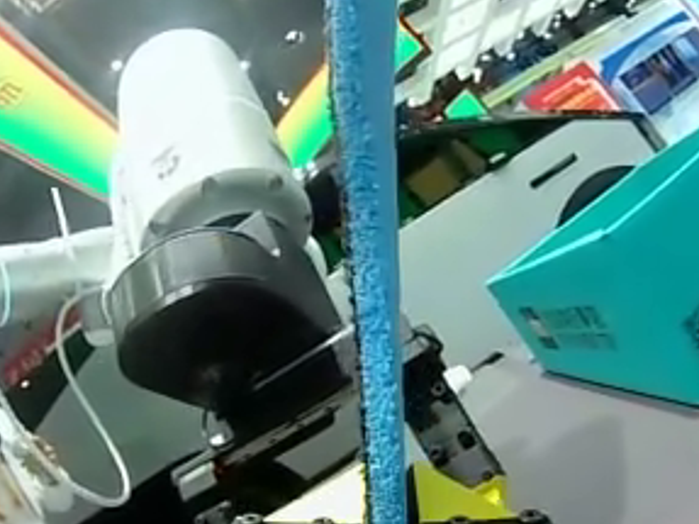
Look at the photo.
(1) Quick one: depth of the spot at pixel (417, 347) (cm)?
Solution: 19 centimeters
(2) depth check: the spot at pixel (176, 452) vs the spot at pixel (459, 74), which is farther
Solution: The spot at pixel (459, 74)
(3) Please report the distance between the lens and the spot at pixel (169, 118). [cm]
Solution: 27 centimeters
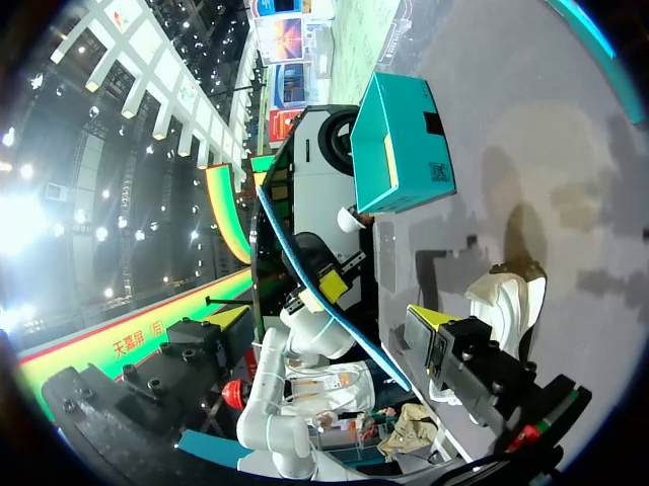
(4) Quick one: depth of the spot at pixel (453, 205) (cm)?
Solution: 40 centimeters
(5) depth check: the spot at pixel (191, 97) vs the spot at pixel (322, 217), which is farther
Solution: The spot at pixel (191, 97)
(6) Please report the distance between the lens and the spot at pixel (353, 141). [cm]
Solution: 75 centimeters
